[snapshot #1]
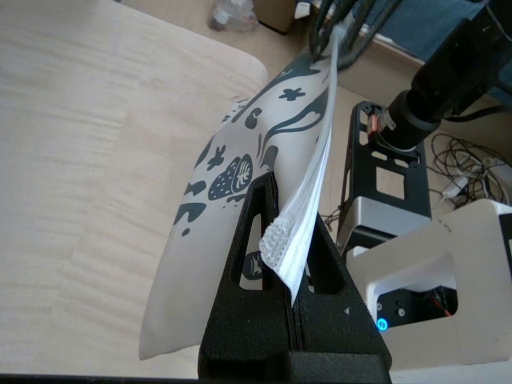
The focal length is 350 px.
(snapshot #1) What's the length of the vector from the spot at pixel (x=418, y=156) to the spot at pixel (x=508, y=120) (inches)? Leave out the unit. 51.5
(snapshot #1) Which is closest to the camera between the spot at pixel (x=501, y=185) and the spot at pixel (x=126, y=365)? spot at pixel (x=126, y=365)
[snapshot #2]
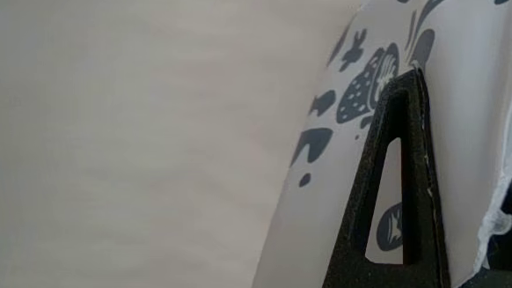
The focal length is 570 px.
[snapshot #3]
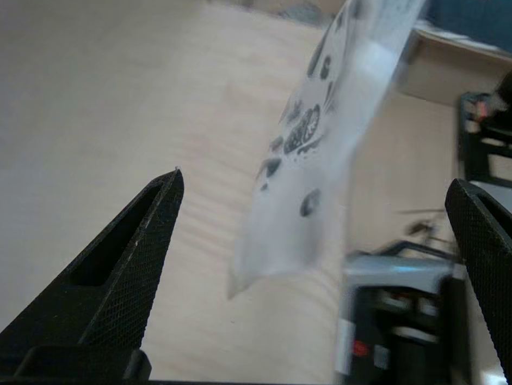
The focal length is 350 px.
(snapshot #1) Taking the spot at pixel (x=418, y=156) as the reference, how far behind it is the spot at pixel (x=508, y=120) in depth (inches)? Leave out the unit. 37.9
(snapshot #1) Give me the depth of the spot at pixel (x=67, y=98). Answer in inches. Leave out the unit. 11.2
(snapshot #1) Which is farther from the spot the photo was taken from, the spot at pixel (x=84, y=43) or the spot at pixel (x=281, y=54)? spot at pixel (x=281, y=54)
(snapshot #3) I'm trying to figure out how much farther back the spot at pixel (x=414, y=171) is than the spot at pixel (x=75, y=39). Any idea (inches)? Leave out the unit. 35.8
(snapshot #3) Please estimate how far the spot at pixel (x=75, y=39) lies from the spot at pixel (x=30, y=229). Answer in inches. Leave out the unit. 8.3
